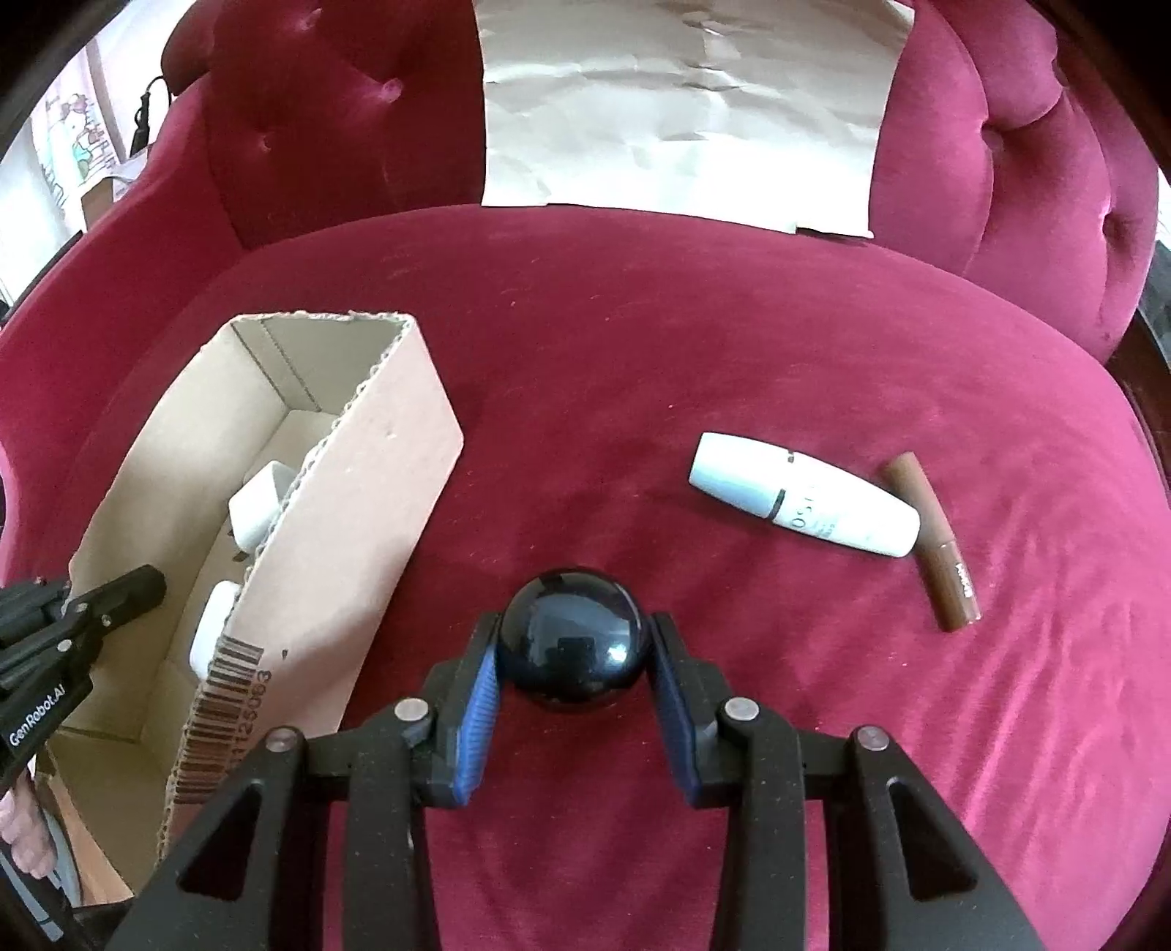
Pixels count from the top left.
1. If a robot asked for the rightmost of the black ball seen at 575,638 and the white tube seen at 803,493 picked the black ball seen at 575,638, did it make a mistake?
yes
2. If this photo were printed across a two-page spread, which page would the cardboard box seen at 286,388 be on, left or right?
left
3. Should a gripper that must stay clear of the white tube seen at 803,493 avoid moving left from the black ball seen at 575,638, as seen by the camera?
no
